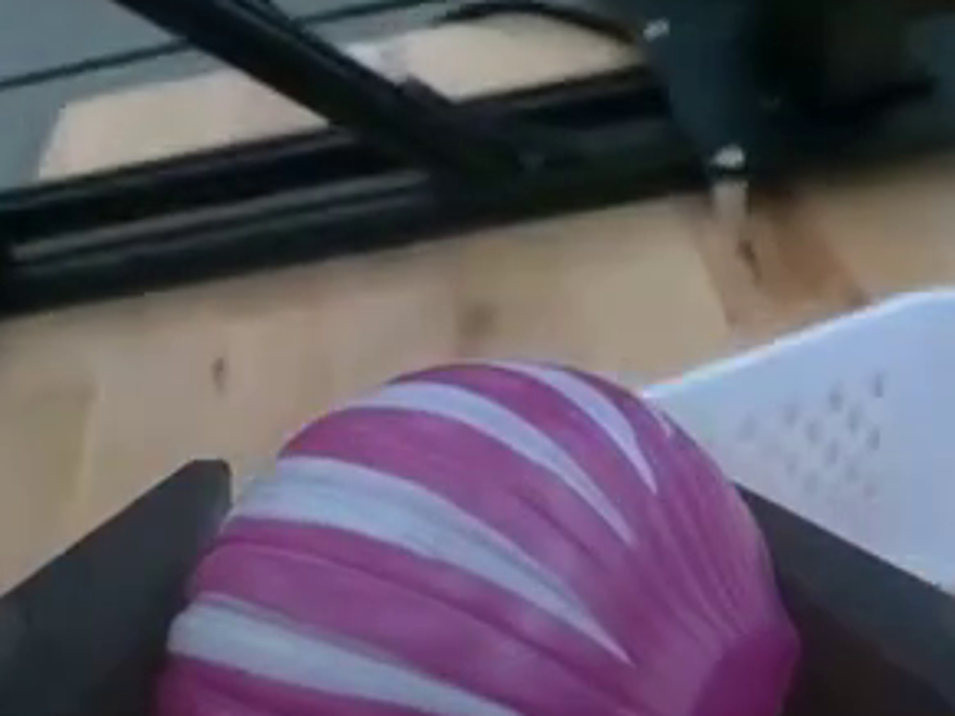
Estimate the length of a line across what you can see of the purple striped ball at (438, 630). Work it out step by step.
Physical span ≈ 4.5 cm
Endpoints: (175, 630), (792, 630)
Span in the image = 792 - 175 = 617 px
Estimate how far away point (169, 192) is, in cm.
47.2
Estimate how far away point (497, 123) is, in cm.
43.0
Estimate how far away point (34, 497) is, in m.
0.37
